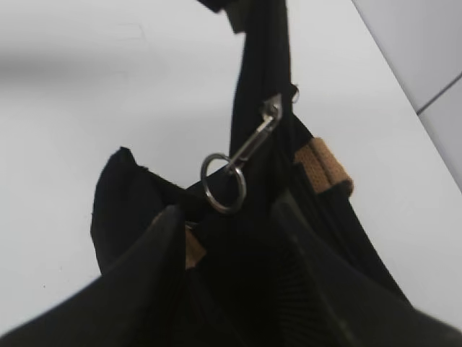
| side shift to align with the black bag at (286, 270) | right: 15 millimeters |
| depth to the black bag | 98 millimeters |
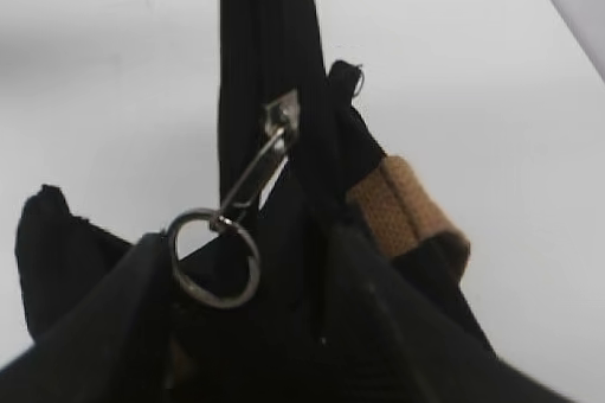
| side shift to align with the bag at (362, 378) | right: 17 millimeters |
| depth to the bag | 95 millimeters |
